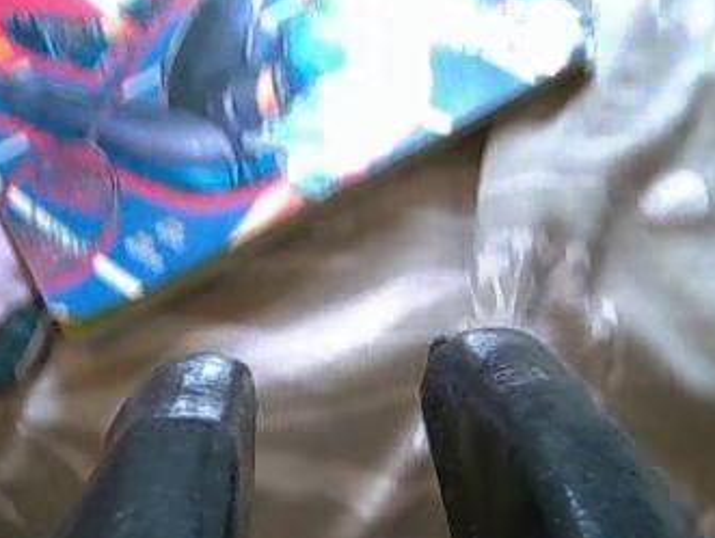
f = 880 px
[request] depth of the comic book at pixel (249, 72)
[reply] Close to 30.8 cm.
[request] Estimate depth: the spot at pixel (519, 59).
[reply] Approximately 30.7 cm.
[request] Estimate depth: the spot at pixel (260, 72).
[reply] I'd say 30.8 cm.
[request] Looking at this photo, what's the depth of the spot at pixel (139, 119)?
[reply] Roughly 30.2 cm.
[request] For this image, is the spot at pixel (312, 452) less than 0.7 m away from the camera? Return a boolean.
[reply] true
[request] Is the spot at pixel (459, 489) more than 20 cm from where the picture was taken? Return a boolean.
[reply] false
